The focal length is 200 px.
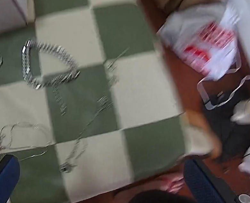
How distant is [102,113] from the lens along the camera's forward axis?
21.2 centimetres

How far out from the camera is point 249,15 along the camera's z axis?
0.575 meters

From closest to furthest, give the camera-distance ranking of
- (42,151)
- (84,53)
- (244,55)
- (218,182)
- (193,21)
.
(218,182) < (42,151) < (84,53) < (193,21) < (244,55)

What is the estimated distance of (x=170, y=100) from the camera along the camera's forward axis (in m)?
0.226

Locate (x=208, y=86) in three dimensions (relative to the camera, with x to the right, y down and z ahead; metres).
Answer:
(0.316, -0.055, 0.698)

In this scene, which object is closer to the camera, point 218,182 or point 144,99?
point 218,182

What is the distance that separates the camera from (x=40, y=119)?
20.2cm

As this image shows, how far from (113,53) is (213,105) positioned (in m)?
0.581

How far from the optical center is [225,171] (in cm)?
66.5

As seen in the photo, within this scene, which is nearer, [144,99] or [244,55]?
[144,99]

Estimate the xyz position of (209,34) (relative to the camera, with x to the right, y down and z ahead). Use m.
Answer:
(0.258, -0.197, 0.529)

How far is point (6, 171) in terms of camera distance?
3.24 inches

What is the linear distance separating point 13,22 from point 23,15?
17mm

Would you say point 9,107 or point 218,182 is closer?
point 218,182

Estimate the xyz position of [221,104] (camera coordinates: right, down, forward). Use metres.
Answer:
(0.367, 0.014, 0.682)

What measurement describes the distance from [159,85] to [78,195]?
155 millimetres

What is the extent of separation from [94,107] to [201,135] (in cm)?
15.6

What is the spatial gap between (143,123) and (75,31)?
0.442 feet

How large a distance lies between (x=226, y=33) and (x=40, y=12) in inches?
19.75

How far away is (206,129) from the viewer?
0.298m

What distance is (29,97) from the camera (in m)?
0.203

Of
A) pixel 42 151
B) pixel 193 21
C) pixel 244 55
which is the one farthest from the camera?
pixel 244 55

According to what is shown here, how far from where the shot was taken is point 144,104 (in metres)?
0.220
